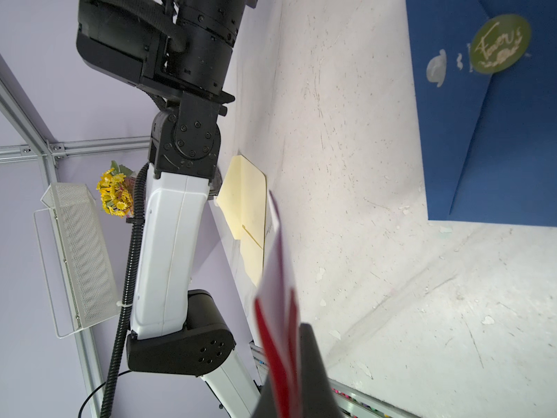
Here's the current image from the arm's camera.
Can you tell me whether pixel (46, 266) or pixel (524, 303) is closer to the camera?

Between pixel (46, 266) and pixel (524, 303), the lens is nearest to pixel (524, 303).

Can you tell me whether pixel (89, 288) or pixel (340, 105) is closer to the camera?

Between pixel (89, 288) and pixel (340, 105), the lens is nearest to pixel (340, 105).

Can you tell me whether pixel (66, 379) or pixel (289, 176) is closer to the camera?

Between pixel (66, 379) and pixel (289, 176), the lens is nearest to pixel (289, 176).

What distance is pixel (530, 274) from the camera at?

Pixel (530, 274) sits 15.1 cm from the camera.

